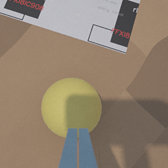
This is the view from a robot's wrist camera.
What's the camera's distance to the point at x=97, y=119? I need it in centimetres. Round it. ~13cm
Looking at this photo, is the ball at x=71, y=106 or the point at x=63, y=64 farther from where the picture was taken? the point at x=63, y=64
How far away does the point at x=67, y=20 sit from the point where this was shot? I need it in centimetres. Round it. ~18cm
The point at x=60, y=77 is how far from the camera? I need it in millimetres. ~164mm
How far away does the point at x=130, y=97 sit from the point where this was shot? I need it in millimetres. ~166mm
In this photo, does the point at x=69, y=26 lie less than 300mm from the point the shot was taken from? yes
